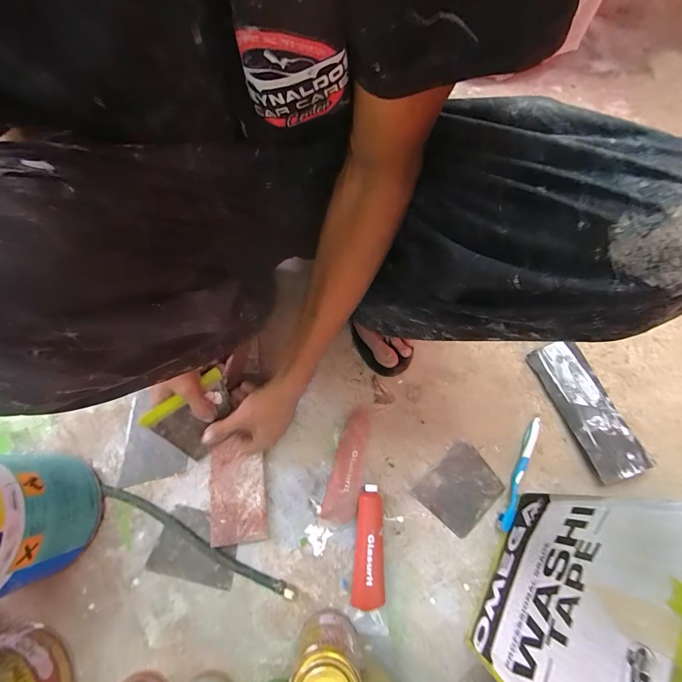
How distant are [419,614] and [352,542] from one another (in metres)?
0.123

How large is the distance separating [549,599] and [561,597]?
0.054 feet

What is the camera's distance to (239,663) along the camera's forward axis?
16.93 inches

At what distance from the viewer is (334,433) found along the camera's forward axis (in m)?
0.550

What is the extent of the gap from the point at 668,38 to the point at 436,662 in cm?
158.9

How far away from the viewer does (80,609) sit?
0.444 metres

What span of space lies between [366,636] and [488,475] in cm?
27.9

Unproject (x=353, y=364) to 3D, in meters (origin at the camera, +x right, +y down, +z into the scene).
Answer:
(0.021, 0.040, 0.591)

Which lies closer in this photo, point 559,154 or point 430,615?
point 559,154

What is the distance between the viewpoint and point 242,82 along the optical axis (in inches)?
9.06

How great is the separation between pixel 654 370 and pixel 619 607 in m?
0.495

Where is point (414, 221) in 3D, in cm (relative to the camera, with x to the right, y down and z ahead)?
(6.8, -11.0, 31.4)

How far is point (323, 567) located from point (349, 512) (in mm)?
80

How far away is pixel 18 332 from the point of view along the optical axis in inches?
5.85

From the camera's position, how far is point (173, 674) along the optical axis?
1.392ft

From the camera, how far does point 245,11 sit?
0.163 metres

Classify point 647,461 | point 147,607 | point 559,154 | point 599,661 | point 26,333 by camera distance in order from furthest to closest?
point 647,461
point 147,607
point 599,661
point 559,154
point 26,333

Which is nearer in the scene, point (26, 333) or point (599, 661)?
point (26, 333)

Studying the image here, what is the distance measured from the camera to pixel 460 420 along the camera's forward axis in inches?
22.01

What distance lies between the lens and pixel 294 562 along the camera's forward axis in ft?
1.555

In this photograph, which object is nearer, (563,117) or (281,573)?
(563,117)

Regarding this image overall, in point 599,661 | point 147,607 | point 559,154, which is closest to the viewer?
point 559,154

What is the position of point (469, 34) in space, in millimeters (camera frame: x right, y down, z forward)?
(68, -163, 181)
